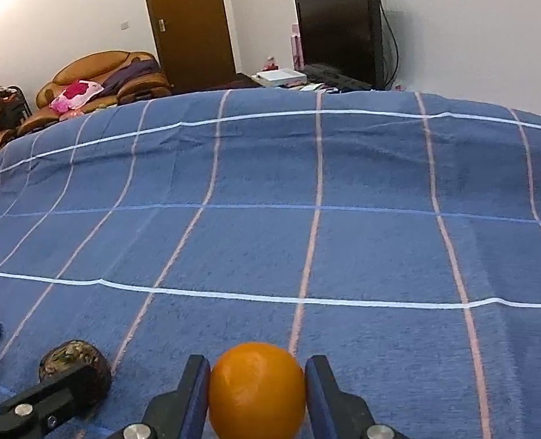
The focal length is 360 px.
From the lens, the spot at (532, 321) is about 15 cm away.
A straight line from the spot at (313, 81) to the spot at (268, 40) would be 143 cm long.
The spot at (122, 366) is at a depth of 16 cm.
Comparing how far the spot at (47, 112) and the spot at (313, 81) are from the camera, the farther is the spot at (47, 112).
The camera is separated from the spot at (206, 299) by 19 cm.
The segment joining the spot at (122, 366) and the spot at (206, 299) has a length of 6 cm.
